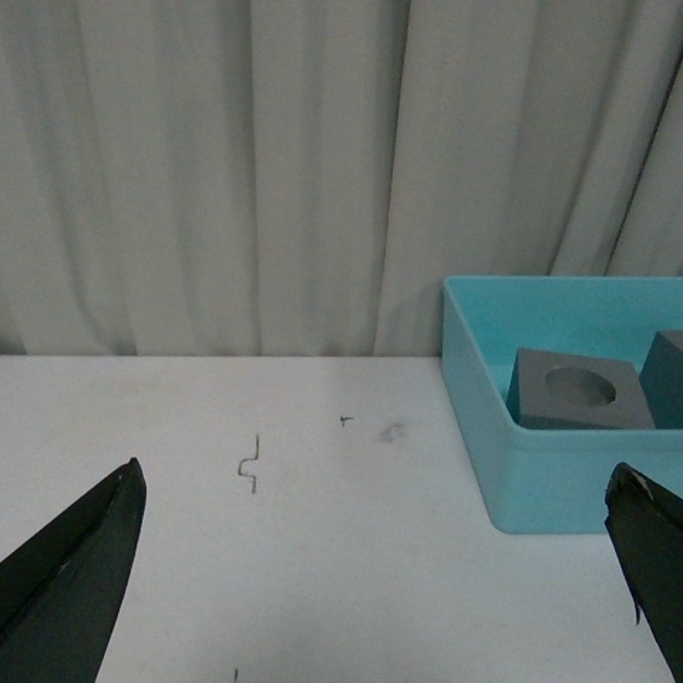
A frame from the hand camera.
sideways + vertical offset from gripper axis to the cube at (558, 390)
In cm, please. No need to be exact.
18 centimetres to the right and 18 centimetres down
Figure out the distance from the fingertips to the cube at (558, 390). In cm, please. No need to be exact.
38 centimetres
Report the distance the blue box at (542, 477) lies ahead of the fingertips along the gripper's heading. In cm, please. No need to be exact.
20 centimetres
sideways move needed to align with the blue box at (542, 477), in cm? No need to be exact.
14 centimetres to the right
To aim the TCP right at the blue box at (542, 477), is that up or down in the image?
down
